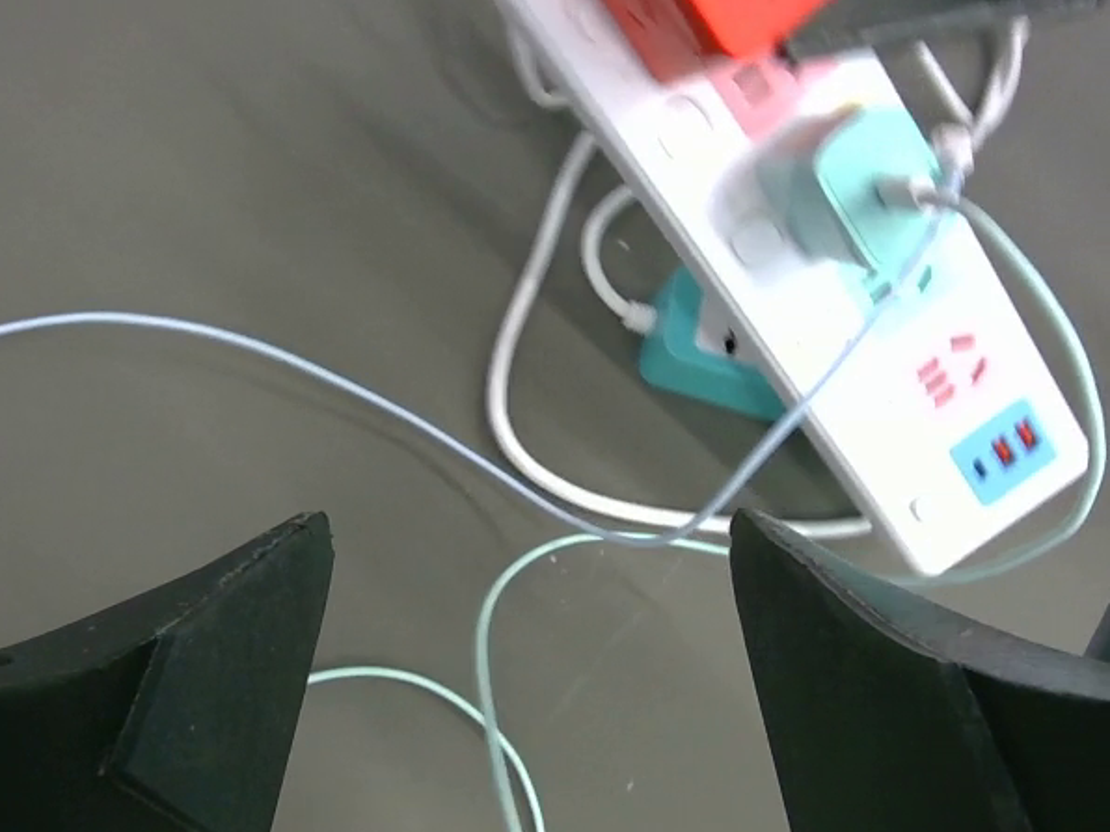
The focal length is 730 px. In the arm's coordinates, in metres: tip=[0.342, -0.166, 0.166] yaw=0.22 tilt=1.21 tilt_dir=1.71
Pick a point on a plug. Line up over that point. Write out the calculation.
Plug: at (822, 179)
Going straight down, the gripper lands at: (449, 605)
Offset right in the image: about 0.075 m
Offset up in the image: about 0.093 m
Image right, in the arm's axes = (cos(yaw), sin(yaw)) = (cos(0.22), sin(0.22)) = (0.976, 0.218)
Image up, in the arm's axes = (-sin(yaw), cos(yaw)) = (-0.218, 0.976)
Move = offset right * image right + offset up * image up = 0.075 * (0.976, 0.218) + 0.093 * (-0.218, 0.976) = (0.053, 0.107) m
Target = tip + move = (0.342, -0.166) + (0.053, 0.107) = (0.395, -0.059) m
Distance to move = sqrt(0.053^2 + 0.107^2) = 0.119 m
Lined up already (within 0.02 m)? 0.119 >= 0.02, so no
